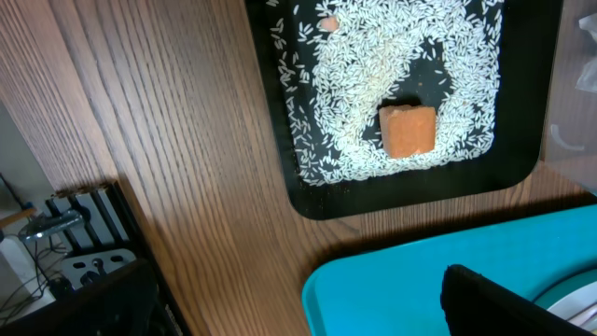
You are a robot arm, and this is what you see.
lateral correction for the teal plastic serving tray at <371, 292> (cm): right 7.7
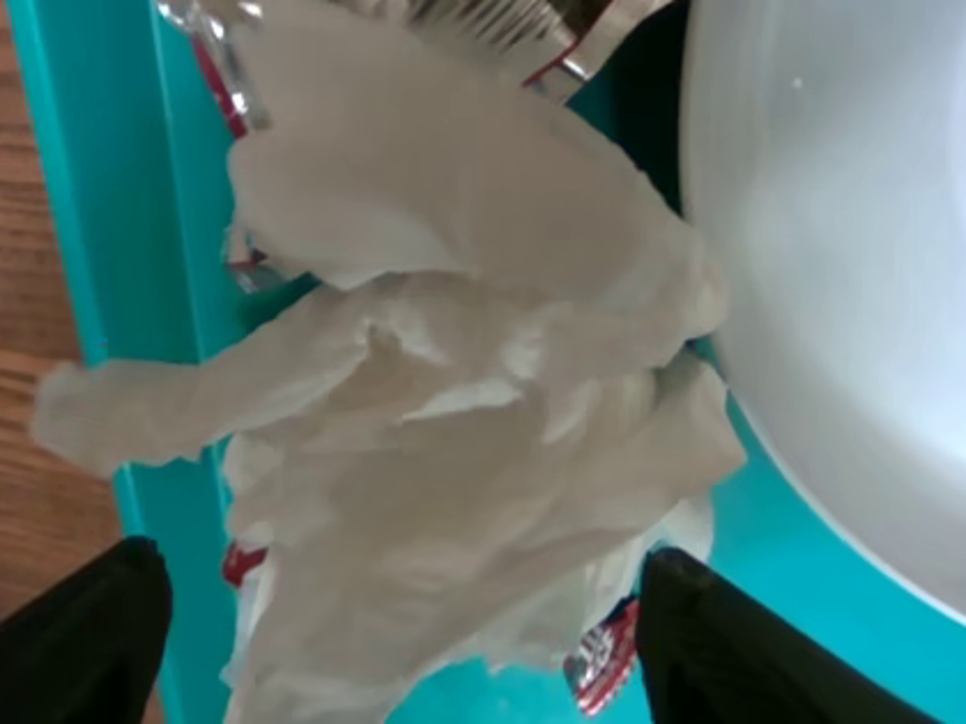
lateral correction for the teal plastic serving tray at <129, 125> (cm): left 4.6
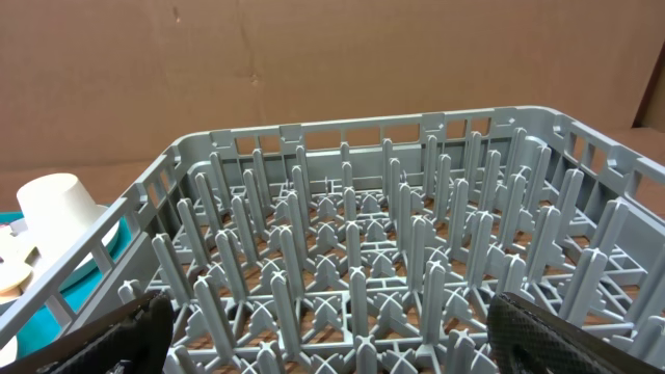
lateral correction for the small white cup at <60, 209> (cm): left 30.7
